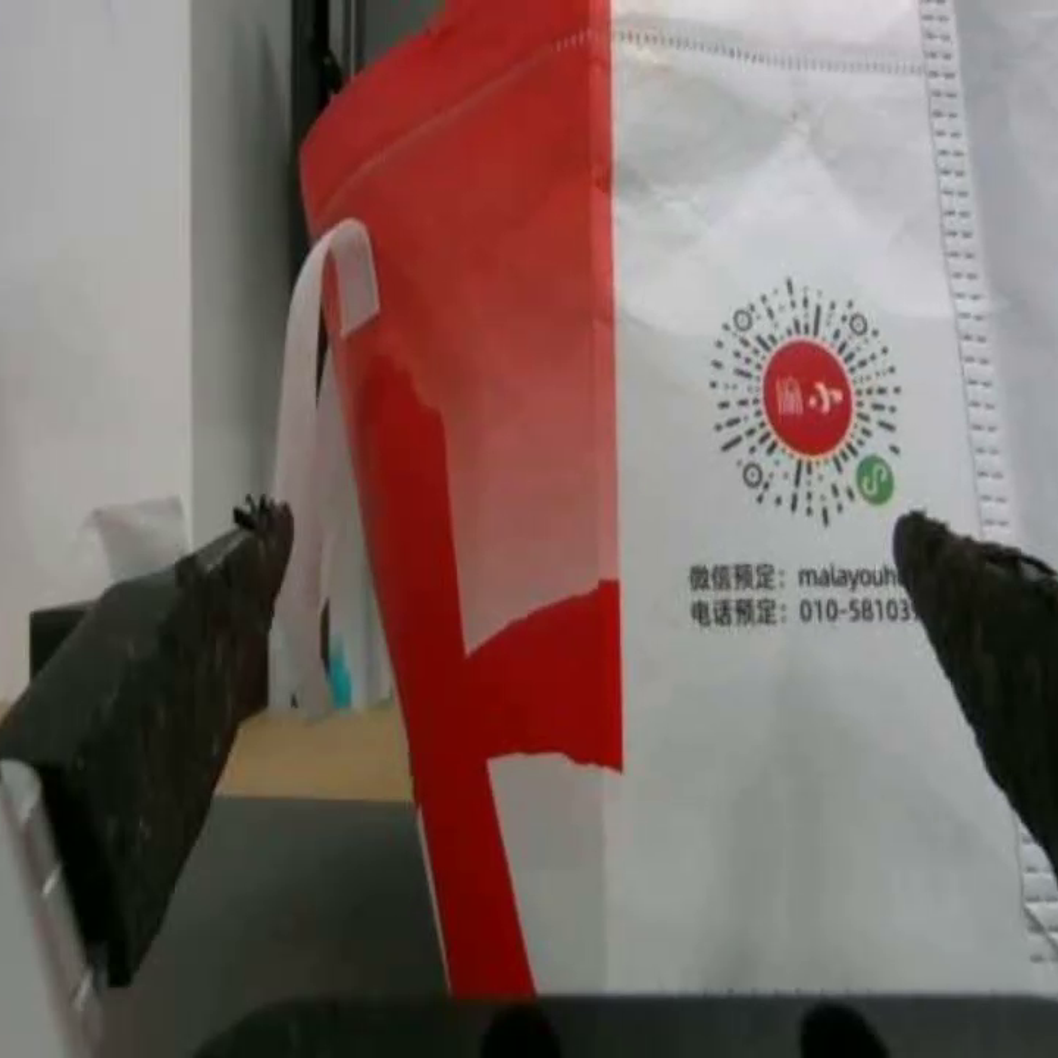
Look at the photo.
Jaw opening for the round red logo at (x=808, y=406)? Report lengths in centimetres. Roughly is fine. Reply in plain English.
A gripper closing on the round red logo at (x=808, y=406) needs an opening of about 2 centimetres.

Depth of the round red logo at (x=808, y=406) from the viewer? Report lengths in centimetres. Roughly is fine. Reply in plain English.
The z-distance from the camera to the round red logo at (x=808, y=406) is 17 centimetres.

